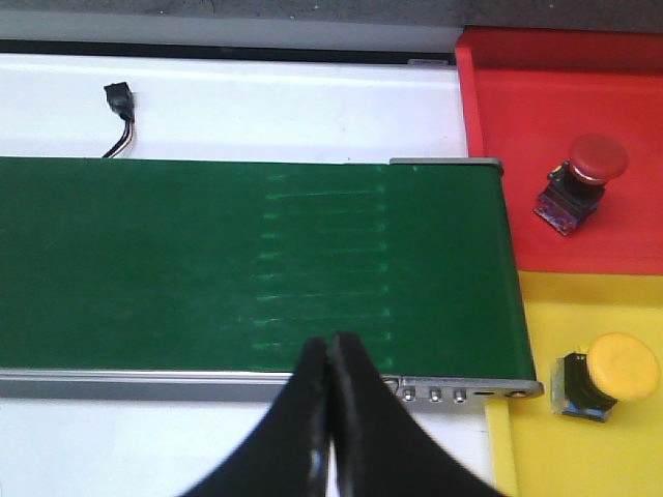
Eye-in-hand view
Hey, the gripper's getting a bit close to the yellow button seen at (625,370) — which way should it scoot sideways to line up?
right

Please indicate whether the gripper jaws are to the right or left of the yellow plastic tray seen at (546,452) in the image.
left

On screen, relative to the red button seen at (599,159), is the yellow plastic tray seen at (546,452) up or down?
down

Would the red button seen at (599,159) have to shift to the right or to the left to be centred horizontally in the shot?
left

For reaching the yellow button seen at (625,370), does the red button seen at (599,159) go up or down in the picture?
down

